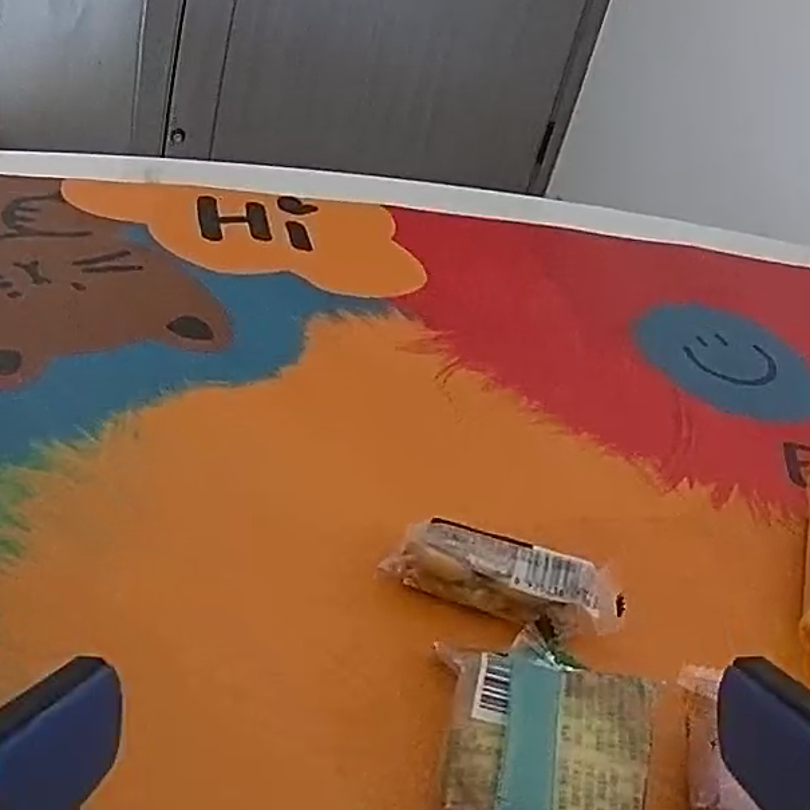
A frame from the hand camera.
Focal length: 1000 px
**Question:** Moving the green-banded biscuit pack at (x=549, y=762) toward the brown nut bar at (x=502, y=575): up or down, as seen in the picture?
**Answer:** up

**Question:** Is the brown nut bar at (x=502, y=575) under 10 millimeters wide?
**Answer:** No

